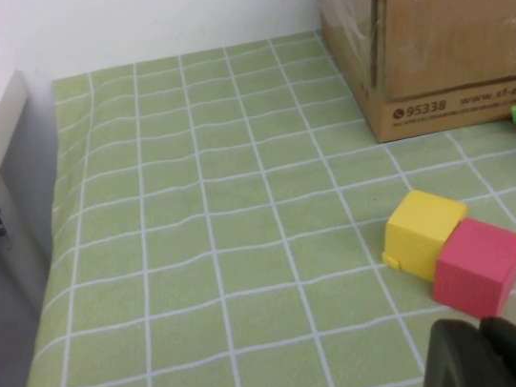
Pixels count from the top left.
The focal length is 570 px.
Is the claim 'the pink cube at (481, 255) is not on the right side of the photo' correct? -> no
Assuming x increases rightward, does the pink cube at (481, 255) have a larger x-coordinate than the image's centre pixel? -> yes
